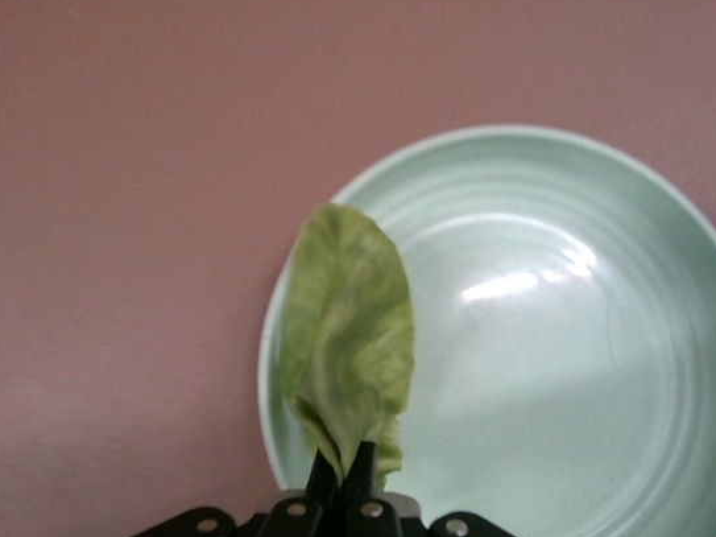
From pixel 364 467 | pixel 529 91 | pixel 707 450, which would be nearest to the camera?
pixel 364 467

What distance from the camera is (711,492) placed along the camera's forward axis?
180 millimetres

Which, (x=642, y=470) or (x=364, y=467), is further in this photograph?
(x=642, y=470)

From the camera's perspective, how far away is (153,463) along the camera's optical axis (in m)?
0.200

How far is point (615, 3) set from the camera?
0.749ft

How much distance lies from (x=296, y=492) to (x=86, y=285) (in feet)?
0.443

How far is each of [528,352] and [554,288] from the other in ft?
0.094

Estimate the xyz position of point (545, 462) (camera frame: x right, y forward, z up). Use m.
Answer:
(0.072, 0.190, -0.075)

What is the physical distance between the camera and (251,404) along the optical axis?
0.667 feet

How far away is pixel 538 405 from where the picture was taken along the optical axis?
194mm

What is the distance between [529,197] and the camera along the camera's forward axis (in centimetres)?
20.7

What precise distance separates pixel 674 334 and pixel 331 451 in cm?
14.3

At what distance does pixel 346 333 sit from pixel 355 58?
12.2 cm

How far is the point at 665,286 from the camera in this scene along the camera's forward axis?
19.8cm

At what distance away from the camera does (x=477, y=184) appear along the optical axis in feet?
0.677

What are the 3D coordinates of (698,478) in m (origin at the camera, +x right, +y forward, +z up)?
(0.129, 0.184, -0.080)

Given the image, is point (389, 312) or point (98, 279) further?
point (98, 279)

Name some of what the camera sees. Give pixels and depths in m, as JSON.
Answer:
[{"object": "lettuce", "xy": [348, 339], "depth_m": 0.177}, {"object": "mint plate", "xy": [586, 367], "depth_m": 0.198}]
